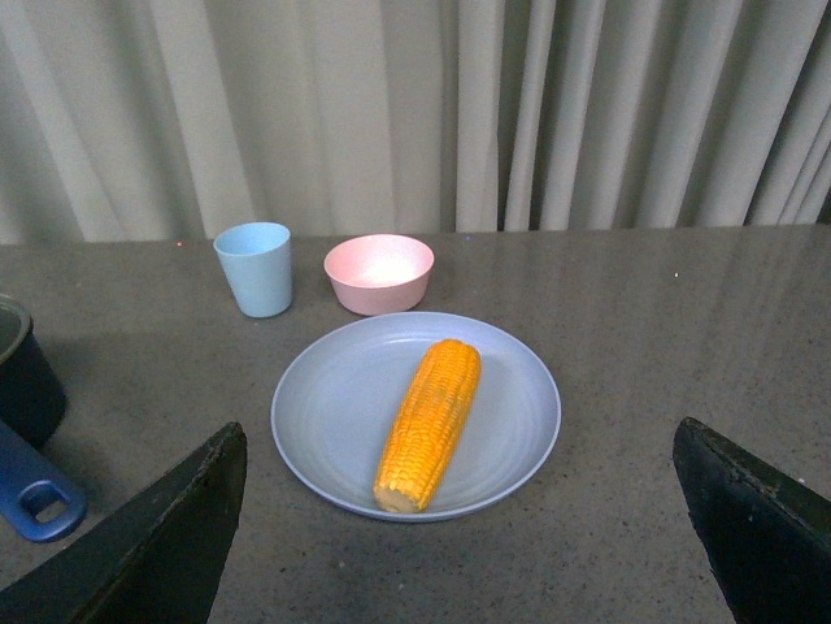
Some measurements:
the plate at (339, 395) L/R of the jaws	left
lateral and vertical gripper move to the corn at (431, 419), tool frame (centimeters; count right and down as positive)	(0.2, 16.9)
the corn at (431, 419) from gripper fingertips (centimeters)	26.0
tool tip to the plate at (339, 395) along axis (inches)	10.6
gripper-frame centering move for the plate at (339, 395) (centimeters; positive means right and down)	(-7.3, 20.5)
